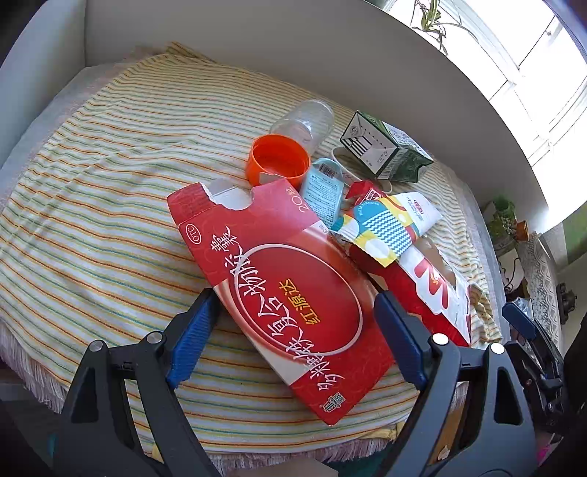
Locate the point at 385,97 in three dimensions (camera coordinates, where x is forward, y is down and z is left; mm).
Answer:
(301, -222, -150)

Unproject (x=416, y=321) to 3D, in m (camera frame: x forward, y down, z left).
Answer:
(0.081, 0.038, -0.052)

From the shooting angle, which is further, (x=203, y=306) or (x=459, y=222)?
(x=459, y=222)

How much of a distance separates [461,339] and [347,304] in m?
0.102

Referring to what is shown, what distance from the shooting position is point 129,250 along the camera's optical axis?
11.0 centimetres

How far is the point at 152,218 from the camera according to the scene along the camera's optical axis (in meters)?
0.125

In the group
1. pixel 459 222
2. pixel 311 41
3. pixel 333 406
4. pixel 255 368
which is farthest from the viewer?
pixel 459 222

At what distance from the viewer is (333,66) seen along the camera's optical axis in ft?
0.865

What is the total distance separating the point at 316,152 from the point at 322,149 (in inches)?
0.48

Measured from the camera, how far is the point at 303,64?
0.854ft

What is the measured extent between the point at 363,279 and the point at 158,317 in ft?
0.379

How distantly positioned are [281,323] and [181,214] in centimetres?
7.3

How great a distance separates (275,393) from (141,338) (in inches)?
3.16

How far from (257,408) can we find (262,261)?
0.084 meters

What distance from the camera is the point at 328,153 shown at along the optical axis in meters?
0.221

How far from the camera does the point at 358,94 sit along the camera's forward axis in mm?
302

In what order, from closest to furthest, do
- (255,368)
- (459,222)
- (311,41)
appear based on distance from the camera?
(255,368) → (311,41) → (459,222)

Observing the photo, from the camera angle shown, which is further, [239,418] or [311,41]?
[311,41]

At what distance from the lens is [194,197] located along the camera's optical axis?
112 millimetres

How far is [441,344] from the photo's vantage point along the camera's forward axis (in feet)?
0.211

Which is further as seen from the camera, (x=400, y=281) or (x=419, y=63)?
(x=419, y=63)

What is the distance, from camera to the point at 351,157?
0.759ft

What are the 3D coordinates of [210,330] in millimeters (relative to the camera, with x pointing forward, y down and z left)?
(99, 48, 42)
